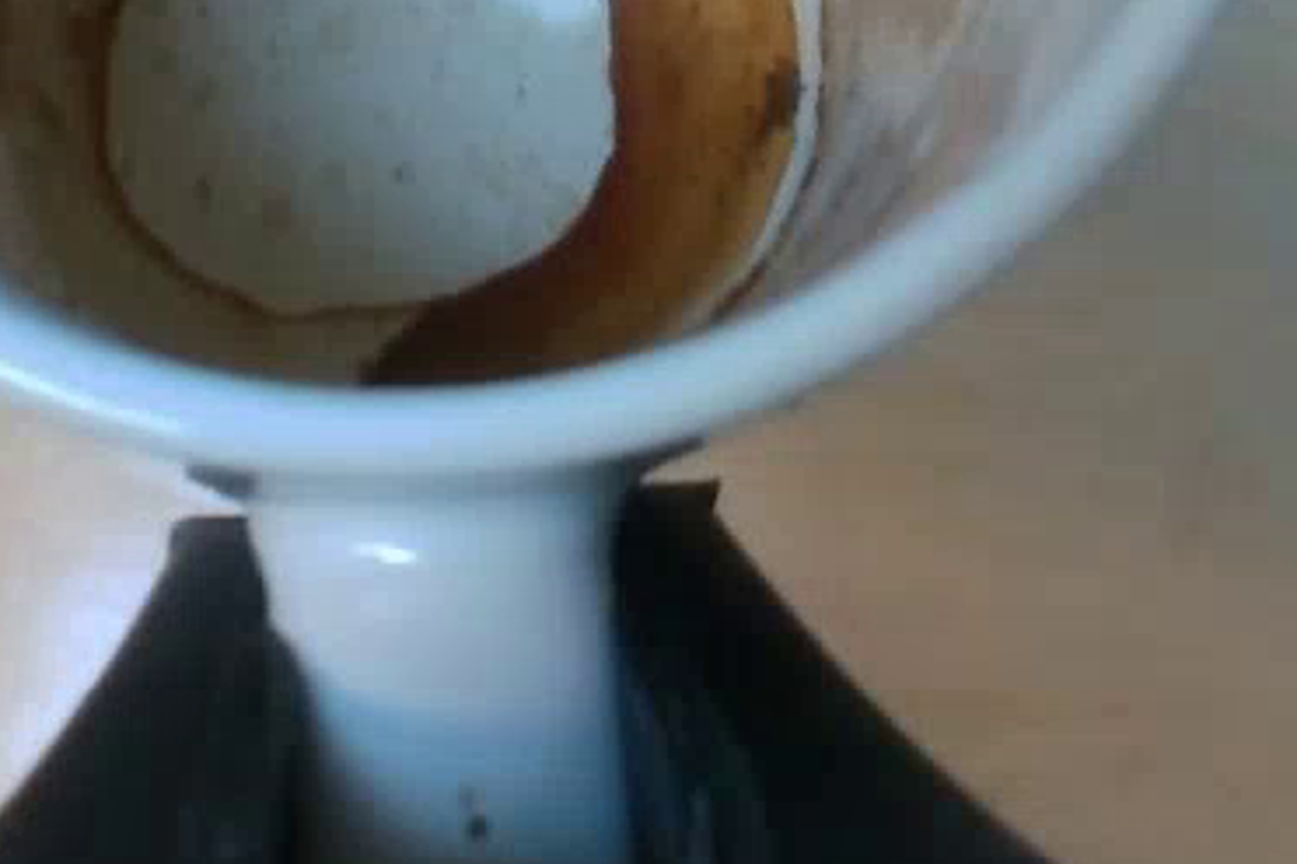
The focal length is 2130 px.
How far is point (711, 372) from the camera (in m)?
0.087
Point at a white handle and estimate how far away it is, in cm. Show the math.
Pixel: (463, 813)
Endpoints: (316, 725), (617, 720)
Size in the image = sqrt((617 - 316)^2 + (725 - 720)^2) = 301 px
Real size: about 1.4 cm
Depth = focal length * real size / size in the image = 2130 * 1.4 / 301 = 9.9 cm
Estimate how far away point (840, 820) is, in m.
0.079
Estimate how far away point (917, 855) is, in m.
0.077
